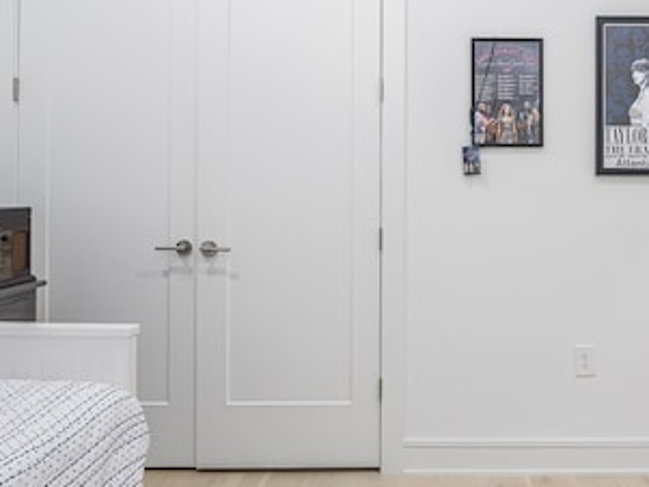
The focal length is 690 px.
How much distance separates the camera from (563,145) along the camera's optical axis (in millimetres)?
2568

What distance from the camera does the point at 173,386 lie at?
9.53 ft

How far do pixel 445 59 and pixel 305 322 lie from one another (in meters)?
1.17

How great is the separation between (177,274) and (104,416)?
4.20 feet

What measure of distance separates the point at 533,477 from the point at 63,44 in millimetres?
2495

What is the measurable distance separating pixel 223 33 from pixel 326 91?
0.47 meters

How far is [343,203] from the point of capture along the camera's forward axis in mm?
2732

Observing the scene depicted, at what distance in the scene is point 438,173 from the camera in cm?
266

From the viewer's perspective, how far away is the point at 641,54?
2.46m

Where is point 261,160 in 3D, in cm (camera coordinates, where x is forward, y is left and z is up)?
(277, 23, 33)

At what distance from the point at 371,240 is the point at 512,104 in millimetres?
764

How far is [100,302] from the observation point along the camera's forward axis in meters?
2.95

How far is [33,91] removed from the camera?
9.56 feet

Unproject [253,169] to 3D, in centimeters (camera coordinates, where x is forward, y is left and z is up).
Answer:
(278, 27, 30)

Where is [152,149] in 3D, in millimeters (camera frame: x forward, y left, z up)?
(2848, 663, 379)

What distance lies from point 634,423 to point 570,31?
155cm

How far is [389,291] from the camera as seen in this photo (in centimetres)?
271

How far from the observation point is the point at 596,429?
263 cm
